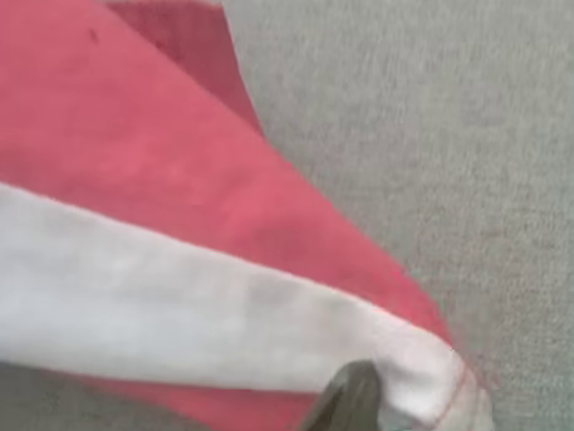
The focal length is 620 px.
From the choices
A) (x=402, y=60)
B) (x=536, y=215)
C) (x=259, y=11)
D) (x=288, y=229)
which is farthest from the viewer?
(x=259, y=11)

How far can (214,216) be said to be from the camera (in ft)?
0.359

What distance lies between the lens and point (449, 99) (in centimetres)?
16.4

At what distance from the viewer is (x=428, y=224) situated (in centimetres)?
14.1

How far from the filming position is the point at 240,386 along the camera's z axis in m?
0.107

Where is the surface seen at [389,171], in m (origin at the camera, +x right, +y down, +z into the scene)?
(0.024, -0.011, 0.154)

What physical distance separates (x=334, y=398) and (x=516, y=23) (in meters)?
0.132

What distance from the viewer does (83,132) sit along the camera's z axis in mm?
123

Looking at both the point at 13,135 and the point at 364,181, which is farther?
the point at 364,181

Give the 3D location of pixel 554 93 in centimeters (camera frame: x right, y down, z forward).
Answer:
(6.7, -3.3, 15.5)

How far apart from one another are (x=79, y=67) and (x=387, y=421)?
0.083m

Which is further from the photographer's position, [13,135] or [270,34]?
[270,34]

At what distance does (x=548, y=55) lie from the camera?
16.5 centimetres

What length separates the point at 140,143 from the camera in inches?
4.72

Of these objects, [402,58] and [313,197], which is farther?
[402,58]

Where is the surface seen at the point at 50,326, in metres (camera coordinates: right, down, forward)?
(-0.036, 0.018, 0.111)

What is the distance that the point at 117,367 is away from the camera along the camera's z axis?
0.110m

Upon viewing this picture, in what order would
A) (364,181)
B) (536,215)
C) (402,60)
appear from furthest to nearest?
(402,60) > (364,181) > (536,215)

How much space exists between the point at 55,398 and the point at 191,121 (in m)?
0.067

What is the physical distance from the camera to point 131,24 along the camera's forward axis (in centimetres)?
15.1

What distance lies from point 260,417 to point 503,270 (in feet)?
0.189

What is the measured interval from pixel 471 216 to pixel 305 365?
0.058m

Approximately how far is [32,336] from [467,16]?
140 mm
